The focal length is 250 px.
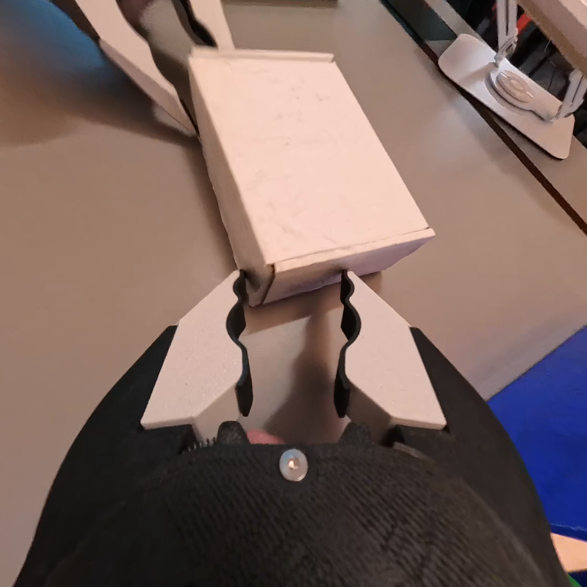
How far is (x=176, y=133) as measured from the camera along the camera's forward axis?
191 millimetres

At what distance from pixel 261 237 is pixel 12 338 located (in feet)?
0.44

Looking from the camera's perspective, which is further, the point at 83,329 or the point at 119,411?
the point at 83,329

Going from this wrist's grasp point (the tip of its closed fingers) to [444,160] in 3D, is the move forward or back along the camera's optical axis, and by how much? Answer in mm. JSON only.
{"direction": "forward", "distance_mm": 120}

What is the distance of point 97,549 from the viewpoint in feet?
0.13

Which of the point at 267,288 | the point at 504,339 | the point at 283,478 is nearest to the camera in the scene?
the point at 283,478

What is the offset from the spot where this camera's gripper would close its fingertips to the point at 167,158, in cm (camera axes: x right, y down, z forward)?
(-9.3, -8.5, 2.9)

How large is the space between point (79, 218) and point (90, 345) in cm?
8.0

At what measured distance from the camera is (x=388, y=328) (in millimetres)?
90

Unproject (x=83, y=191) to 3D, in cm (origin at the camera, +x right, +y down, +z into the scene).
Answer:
(-13.4, -6.5, 15.7)

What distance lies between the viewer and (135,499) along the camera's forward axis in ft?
0.15

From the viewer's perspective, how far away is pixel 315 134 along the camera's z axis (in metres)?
0.15

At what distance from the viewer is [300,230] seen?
0.12m

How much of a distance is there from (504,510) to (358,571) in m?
0.03

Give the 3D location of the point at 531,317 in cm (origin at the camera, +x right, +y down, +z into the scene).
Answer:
(21.6, 2.2, 22.3)

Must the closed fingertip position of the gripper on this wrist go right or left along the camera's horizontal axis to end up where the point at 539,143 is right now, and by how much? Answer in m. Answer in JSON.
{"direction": "right", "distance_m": 0.335}

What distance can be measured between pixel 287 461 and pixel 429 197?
27.0 centimetres

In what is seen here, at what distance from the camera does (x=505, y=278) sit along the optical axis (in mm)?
232

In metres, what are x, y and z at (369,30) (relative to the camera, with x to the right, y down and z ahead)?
(0.102, -0.351, 0.329)

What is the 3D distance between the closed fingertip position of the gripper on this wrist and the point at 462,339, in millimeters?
150

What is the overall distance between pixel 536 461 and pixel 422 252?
0.512 feet

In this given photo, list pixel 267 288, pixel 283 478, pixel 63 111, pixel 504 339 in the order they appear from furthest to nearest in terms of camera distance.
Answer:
1. pixel 504 339
2. pixel 63 111
3. pixel 267 288
4. pixel 283 478

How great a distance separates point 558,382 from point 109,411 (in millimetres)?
236

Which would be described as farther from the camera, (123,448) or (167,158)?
(167,158)

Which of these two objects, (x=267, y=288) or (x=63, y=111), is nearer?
(x=267, y=288)

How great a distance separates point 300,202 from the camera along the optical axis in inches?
5.17

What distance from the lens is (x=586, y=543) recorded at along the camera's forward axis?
120 millimetres
